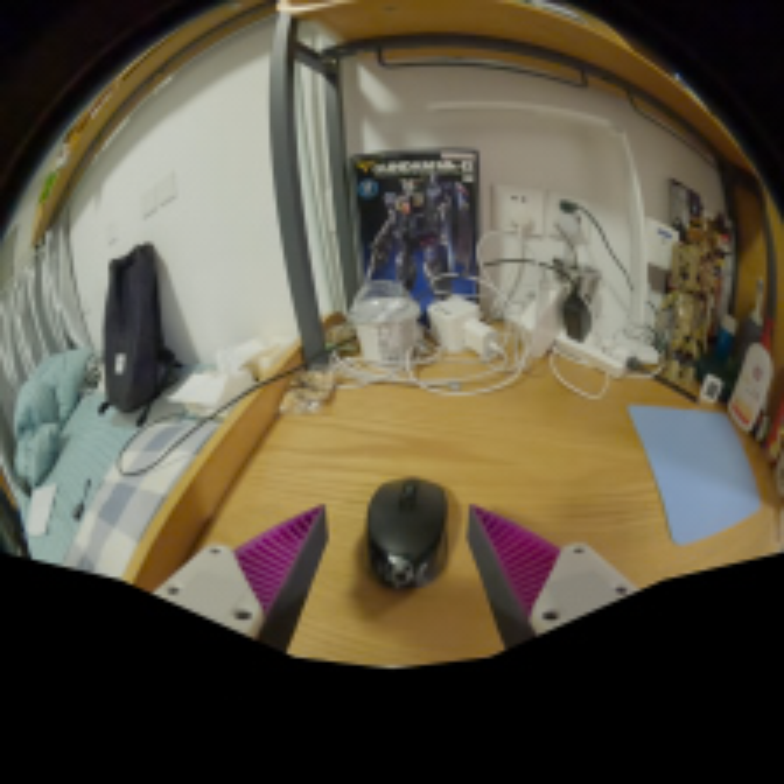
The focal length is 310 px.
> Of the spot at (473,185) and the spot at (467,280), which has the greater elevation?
The one that's higher is the spot at (473,185).
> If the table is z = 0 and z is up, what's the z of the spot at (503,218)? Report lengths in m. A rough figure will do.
Relative to the table, the height of the spot at (503,218) is 0.19 m.
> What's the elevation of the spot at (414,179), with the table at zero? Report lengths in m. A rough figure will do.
Relative to the table, the height of the spot at (414,179) is 0.26 m.
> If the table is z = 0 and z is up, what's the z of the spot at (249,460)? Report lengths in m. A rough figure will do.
The spot at (249,460) is 0.00 m above the table.
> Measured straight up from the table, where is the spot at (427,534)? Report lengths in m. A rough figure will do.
The spot at (427,534) is 0.04 m above the table.
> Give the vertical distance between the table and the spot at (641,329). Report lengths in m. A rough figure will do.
Measured up from the table, the spot at (641,329) is at 0.04 m.
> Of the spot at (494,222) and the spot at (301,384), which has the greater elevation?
The one that's higher is the spot at (494,222).
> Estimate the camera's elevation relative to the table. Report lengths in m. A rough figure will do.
The camera is 0.23 m above the table.
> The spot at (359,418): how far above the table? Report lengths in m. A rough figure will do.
Relative to the table, the height of the spot at (359,418) is 0.00 m.
